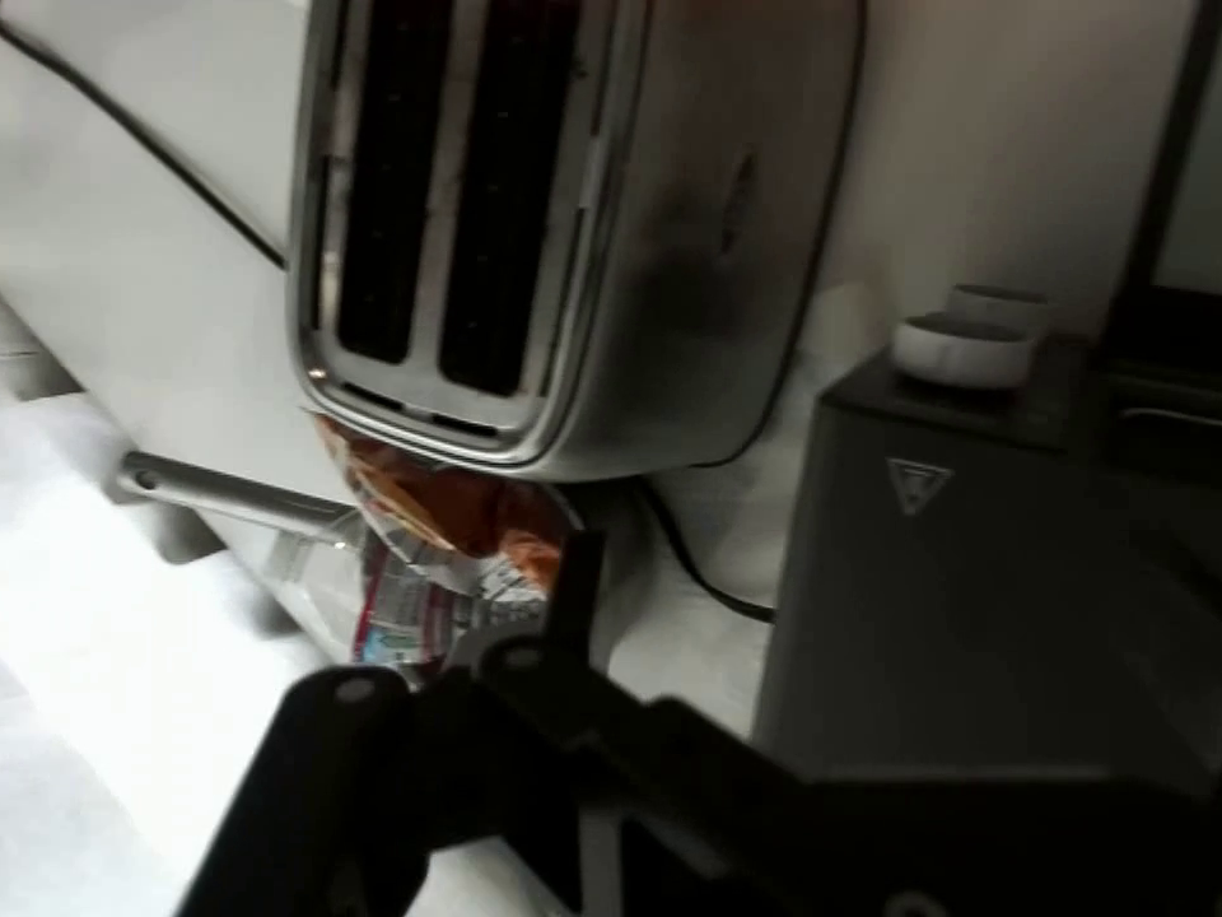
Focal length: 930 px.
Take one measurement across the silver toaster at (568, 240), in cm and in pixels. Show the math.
Physical span ~ 22.8 cm
Edge pixels: (294, 240), (821, 240)
Span in the image = 821 - 294 = 527 px
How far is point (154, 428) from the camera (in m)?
0.685
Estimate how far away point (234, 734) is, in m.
0.569
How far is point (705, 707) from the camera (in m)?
0.523
